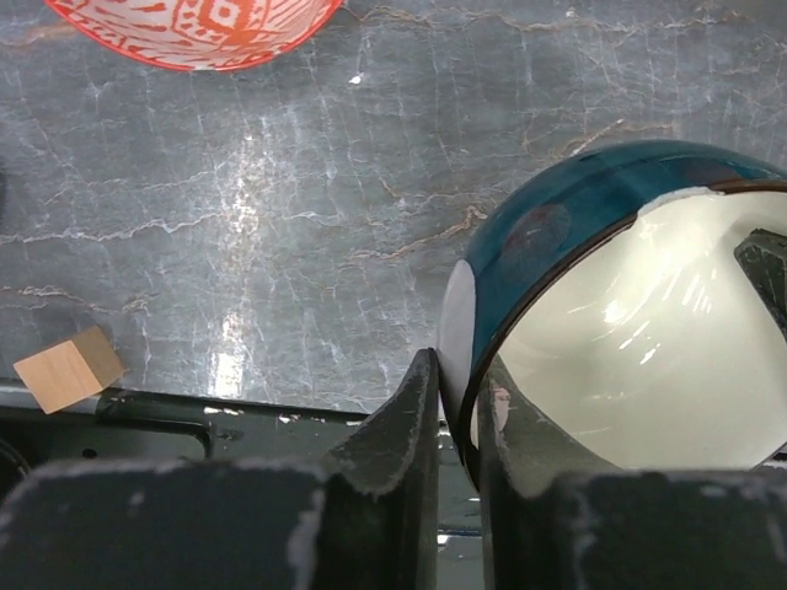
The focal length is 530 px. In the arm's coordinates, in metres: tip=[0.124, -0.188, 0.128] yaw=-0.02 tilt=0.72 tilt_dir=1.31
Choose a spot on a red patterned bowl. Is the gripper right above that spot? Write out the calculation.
Red patterned bowl: at (221, 36)
Where the gripper would land: (413, 290)
Offset right in the picture ≈ -0.075 m
Offset up in the picture ≈ 0.110 m
Picture right, in the arm's axes = (cos(yaw), sin(yaw)) = (cos(-0.02), sin(-0.02)) = (1.000, -0.020)
Picture up, in the arm's axes = (-sin(yaw), cos(yaw)) = (0.020, 1.000)
Move = offset right * picture right + offset up * picture up = -0.075 * (1.000, -0.020) + 0.110 * (0.020, 1.000) = (-0.073, 0.112) m
Target = tip + move = (0.124, -0.188) + (-0.073, 0.112) = (0.051, -0.076) m
Length of the move = sqrt((-0.073)^2 + 0.112^2) = 0.134 m
Lined up (within 0.02 m)? 0.134 >= 0.02, so no
